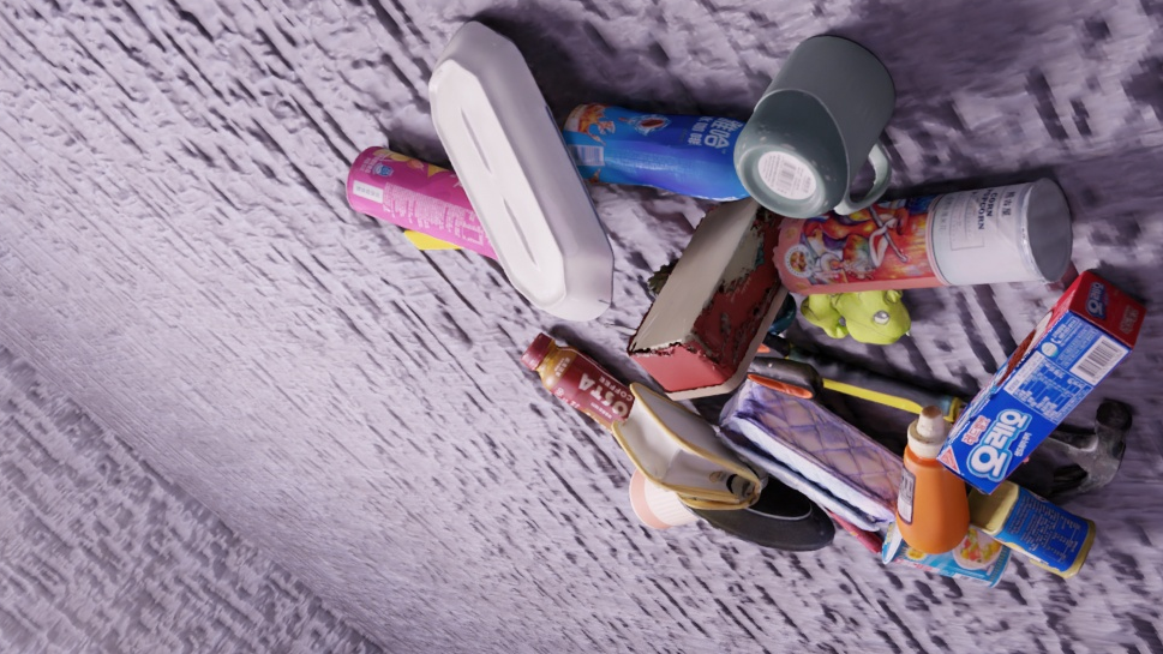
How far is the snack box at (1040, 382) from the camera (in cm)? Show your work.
Endpoints: (1124, 292), (964, 481)
True size ≈ 19.3 cm
Size in pixels = √((1124 − 964)² + (481 − 292)²) = 248 px
Focal length ≈ 1100 px
Depth = focal length × true size ÷ size in pixels = 1100 × 19.3 ÷ 248 = 85.6 cm
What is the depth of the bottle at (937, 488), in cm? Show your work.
Endpoints: (933, 405), (932, 554)
True size ≈ 13.3 cm
Size in pixels = √((933 − 932)² + (554 − 405)²) = 149 px
Depth = focal length × true size ÷ size in pixels = 1100 × 13.3 ÷ 149 = 98.2 cm
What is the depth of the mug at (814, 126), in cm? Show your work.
Endpoints: (815, 35), (815, 216)
True size ≈ 12.4 cm
Size in pixels = 216 − 35 = 181 px
Depth = focal length × true size ÷ size in pixels = 1100 × 12.4 ÷ 181 = 75.4 cm
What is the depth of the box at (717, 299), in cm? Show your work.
Endpoints: (761, 206), (664, 392)
True size ≈ 16.7 cm
Size in pixels = √((761 − 664)² + (392 − 206)²) = 210 px
Depth = focal length × true size ÷ size in pixels = 1100 × 16.7 ÷ 210 = 87.5 cm
